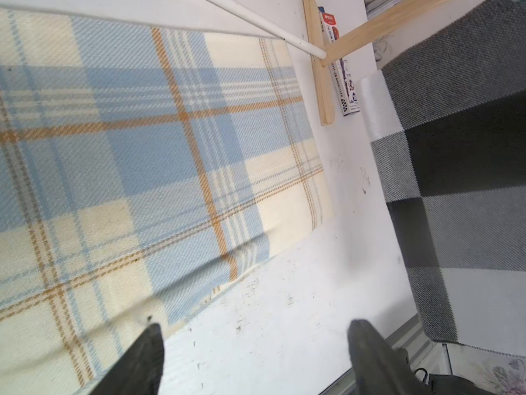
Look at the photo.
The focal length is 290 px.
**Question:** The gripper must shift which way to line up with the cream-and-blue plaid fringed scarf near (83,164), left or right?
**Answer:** Left, judging by the image.

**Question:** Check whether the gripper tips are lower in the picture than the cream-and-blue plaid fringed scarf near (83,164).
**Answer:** Yes.

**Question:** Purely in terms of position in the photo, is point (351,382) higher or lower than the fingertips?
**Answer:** In the photo, point (351,382) appears lower than the fingertips.

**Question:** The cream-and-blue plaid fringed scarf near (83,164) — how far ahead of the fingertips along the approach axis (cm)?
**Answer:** I'd say 12.5 cm.

